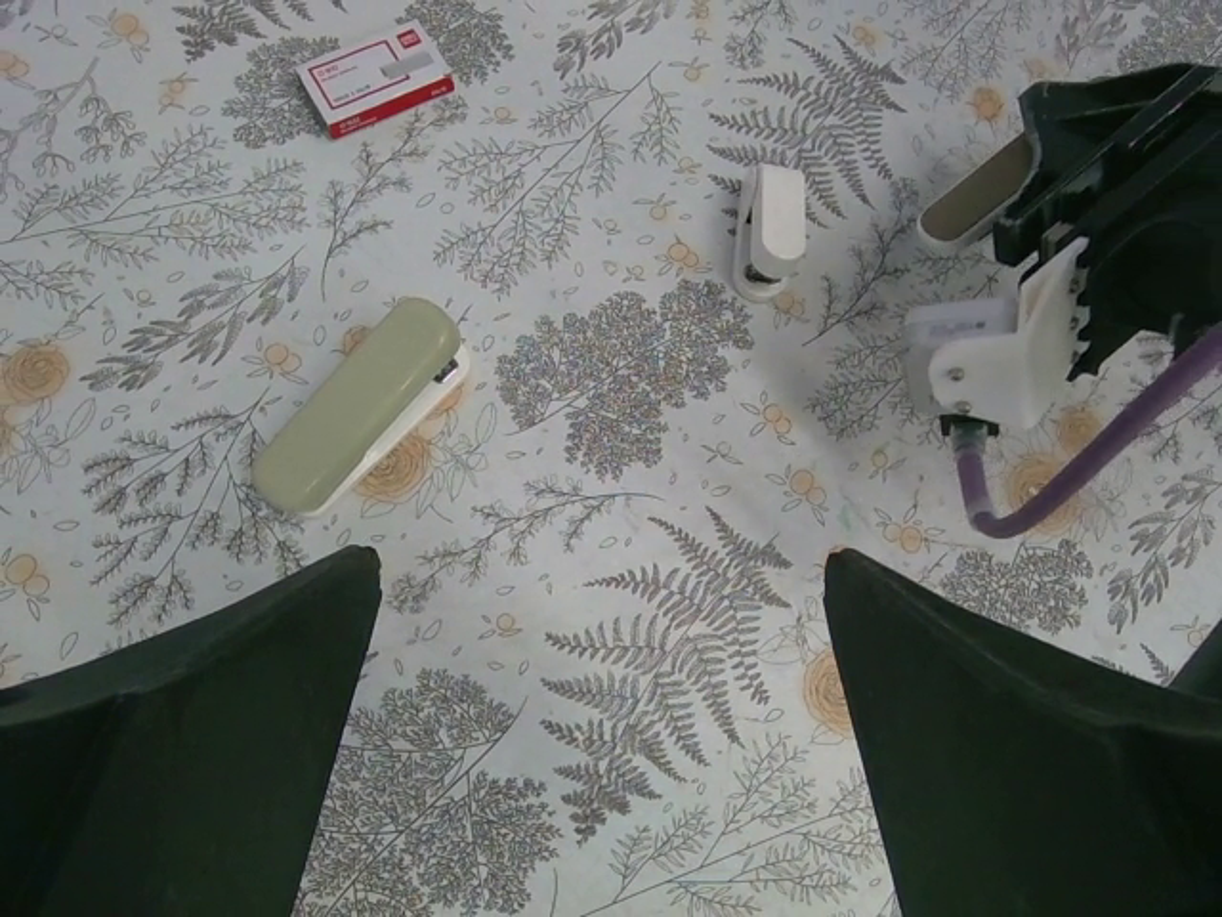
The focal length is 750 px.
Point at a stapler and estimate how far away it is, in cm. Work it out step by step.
Position in the image: (413, 362)
Opposite edges: (277, 507), (451, 320)
Apparent size = √((451 − 277)² + (507 − 320)²) = 255 px
Physical size ≈ 10.3 cm
Distance from the camera = focal length × physical size ÷ apparent size = 750 × 10.3 ÷ 255 = 30.3 cm
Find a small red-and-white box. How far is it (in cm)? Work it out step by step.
Position in the image: (388, 75)
Opposite edges: (314, 103), (438, 53)
Apparent size = √((438 − 314)² + (103 − 53)²) = 134 px
Physical size ≈ 6.7 cm
Distance from the camera = focal length × physical size ÷ apparent size = 750 × 6.7 ÷ 134 = 37.5 cm
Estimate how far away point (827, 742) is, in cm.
33.9
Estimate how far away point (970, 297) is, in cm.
39.8
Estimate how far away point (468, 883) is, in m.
0.309
